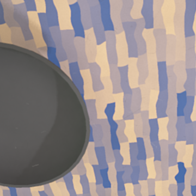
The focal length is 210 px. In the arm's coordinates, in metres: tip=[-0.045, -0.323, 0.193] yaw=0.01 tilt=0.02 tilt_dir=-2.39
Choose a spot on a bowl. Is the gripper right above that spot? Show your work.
Bowl: at (11, 114)
Spot straight below the gripper: (105, 92)
Gap right in the image ~ -0.086 m
Gap up in the image ~ -0.015 m
Image right, in the arm's axes = (cos(yaw), sin(yaw)) = (cos(0.01), sin(0.01)) = (1.000, 0.010)
Image up, in the arm's axes = (-sin(yaw), cos(yaw)) = (-0.010, 1.000)
Move = gap right * image right + gap up * image up = -0.086 * (1.000, 0.010) + (-0.015) * (-0.010, 1.000) = (-0.086, -0.016) m
Goal = tip + move = (-0.045, -0.323) + (-0.086, -0.016) = (-0.131, -0.339) m
Distance to move = sqrt((-0.086)**2 + (-0.016)**2) = 0.087 m
Lined up (within 0.02 m)? 0.087 >= 0.02, so no
